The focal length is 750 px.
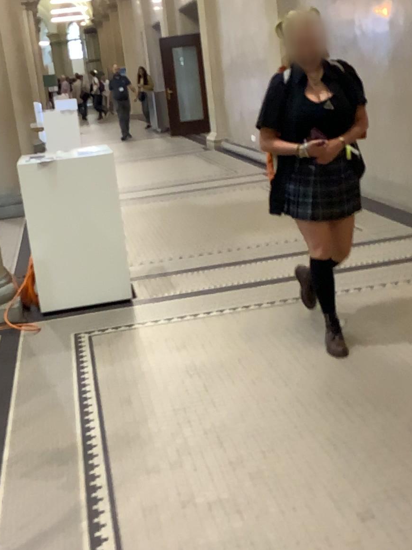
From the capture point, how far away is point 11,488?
282 cm

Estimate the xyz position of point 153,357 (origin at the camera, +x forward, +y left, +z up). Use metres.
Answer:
(4.01, 0.28, -0.43)

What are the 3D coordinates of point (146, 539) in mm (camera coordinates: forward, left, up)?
(2460, 192, -844)

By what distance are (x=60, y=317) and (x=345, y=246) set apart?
1945 millimetres

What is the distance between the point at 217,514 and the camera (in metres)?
2.55

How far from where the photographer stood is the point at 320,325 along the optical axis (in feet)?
13.8

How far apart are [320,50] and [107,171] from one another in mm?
1682

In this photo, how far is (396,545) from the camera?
231 centimetres

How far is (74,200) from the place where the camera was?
4678mm

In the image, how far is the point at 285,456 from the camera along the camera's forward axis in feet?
9.37

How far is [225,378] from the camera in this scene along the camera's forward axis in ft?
11.9

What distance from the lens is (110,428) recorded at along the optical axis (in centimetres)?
323

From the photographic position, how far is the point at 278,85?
11.9 ft

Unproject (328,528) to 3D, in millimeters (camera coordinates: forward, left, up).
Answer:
(2424, -382, -791)
